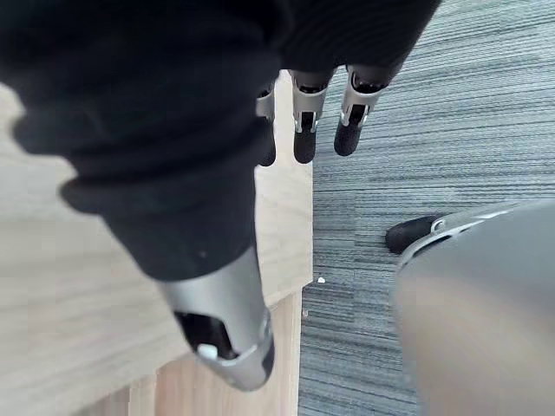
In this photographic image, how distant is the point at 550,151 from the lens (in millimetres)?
467

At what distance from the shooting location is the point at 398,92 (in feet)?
1.879

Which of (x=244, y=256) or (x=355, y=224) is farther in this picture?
(x=355, y=224)

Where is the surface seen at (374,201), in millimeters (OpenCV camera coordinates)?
(227, -36, 575)

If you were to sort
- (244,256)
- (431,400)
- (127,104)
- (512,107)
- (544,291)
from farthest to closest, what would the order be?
(512,107) > (431,400) > (544,291) > (244,256) > (127,104)

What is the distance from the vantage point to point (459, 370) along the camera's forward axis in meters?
0.136

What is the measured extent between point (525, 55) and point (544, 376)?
65.7 cm

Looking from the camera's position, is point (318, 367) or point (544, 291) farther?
point (318, 367)

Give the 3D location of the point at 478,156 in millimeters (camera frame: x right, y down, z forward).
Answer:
(405, -120, 510)

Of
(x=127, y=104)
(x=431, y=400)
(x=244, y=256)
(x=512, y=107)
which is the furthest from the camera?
(x=512, y=107)

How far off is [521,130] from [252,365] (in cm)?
66.3

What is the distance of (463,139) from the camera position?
0.521 m

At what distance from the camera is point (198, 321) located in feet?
0.199

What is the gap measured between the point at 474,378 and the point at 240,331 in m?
0.136

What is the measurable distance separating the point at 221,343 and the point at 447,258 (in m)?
0.165

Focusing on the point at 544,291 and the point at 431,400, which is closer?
the point at 544,291

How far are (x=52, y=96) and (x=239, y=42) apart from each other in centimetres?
3.0

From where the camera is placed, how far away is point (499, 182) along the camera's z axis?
49.4 cm

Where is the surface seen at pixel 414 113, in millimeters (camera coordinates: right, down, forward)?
(305, -222, 558)

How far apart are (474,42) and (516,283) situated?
624 mm

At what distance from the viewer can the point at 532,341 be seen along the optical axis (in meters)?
0.116

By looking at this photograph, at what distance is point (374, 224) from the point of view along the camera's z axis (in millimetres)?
571

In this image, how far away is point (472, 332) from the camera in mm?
137
